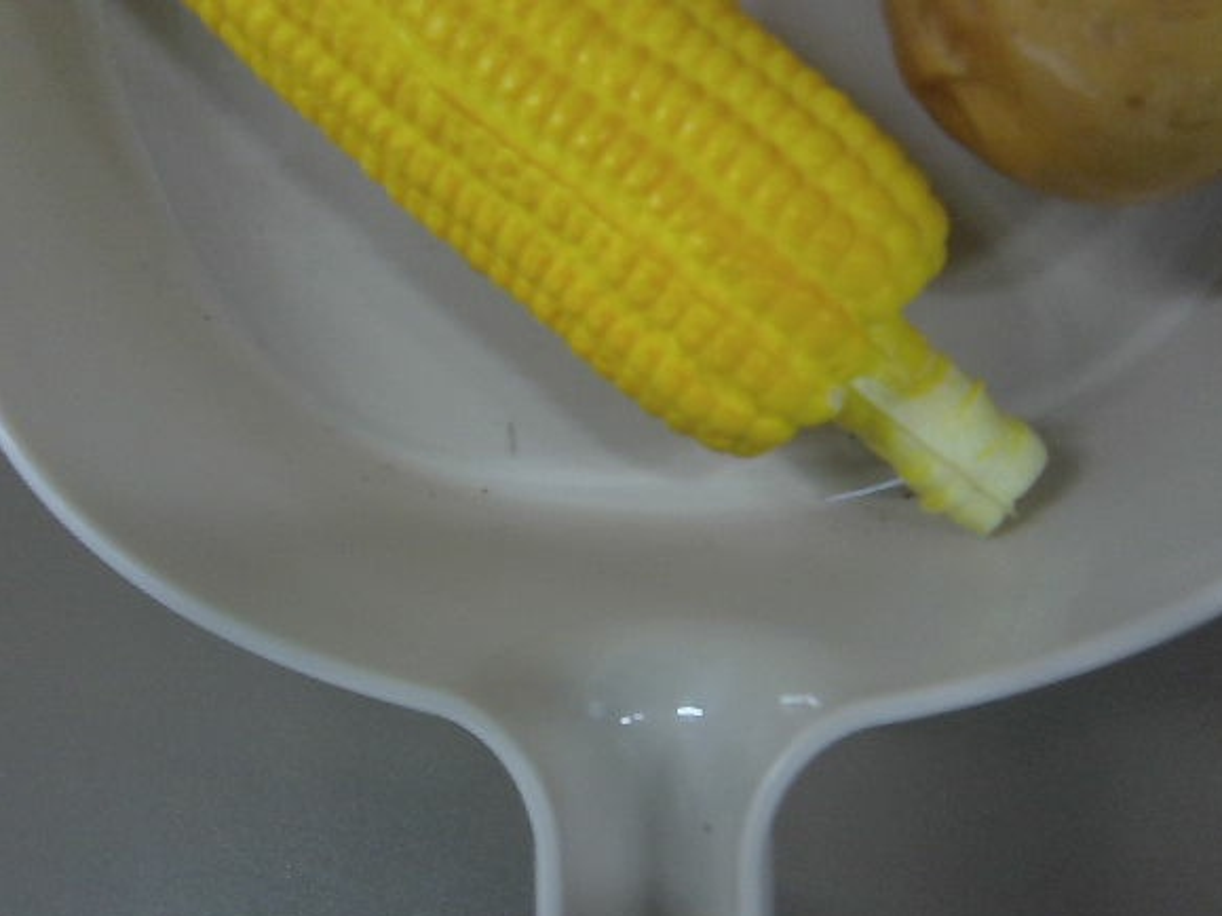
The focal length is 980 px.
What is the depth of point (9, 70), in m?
0.178
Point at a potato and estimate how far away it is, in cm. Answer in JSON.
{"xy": [1094, 100], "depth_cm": 12.1}
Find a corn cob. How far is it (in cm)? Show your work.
Location: (640, 163)
Edge pixels: (544, 320), (778, 42)
Apparent span = √((778 - 544)² + (320 - 42)²) = 363 px
True span ≈ 5.1 cm
Distance from the camera = focal length × true span / apparent span = 980 × 5.1 / 363 = 13.8 cm
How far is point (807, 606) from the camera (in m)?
0.160
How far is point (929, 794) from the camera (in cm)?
19.6
